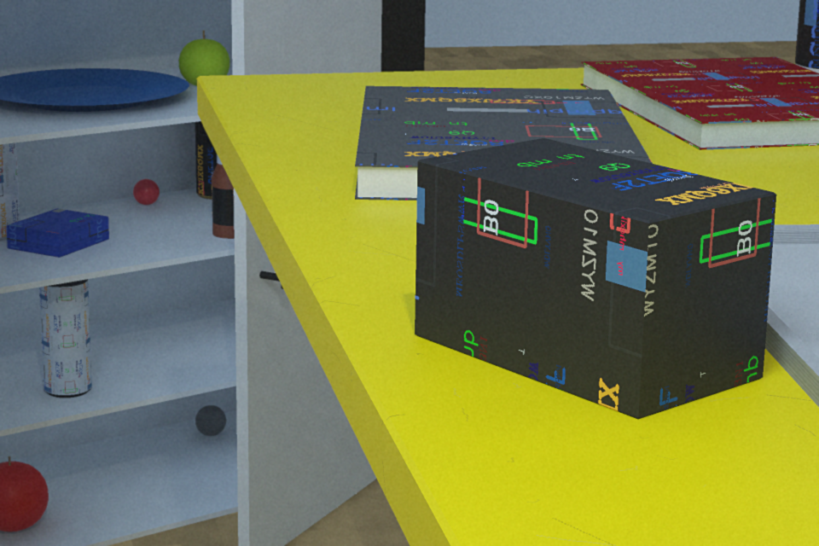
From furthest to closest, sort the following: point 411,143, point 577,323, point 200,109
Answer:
point 200,109 > point 411,143 > point 577,323

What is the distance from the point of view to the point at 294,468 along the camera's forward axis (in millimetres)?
1976

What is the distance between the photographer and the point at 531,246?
2.134 feet

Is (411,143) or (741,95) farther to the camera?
(741,95)

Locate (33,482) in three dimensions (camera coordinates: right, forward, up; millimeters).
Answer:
(-417, 1974, -233)

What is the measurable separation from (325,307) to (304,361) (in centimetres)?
121.7

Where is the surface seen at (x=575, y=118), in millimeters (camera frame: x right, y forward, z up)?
(98, 1051, 92)

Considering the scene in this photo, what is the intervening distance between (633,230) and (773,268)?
0.212 m

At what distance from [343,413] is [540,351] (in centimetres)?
141.8

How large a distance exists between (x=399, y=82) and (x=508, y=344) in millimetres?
616

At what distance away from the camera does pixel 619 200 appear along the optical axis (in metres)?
0.632

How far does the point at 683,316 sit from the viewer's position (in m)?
0.628

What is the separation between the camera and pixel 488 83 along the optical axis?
1.264 metres

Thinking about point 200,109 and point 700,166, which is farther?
point 200,109

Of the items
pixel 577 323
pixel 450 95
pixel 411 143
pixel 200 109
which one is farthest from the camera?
pixel 200 109

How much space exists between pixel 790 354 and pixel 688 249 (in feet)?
0.258

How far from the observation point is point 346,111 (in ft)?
3.794

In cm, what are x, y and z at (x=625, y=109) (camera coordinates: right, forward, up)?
(14.3, 117.6, 10.8)

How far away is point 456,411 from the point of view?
24.81 inches

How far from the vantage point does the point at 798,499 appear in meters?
0.560

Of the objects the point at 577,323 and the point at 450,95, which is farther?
the point at 450,95

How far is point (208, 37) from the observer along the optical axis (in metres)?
2.216

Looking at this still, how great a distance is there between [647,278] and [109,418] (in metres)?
1.727
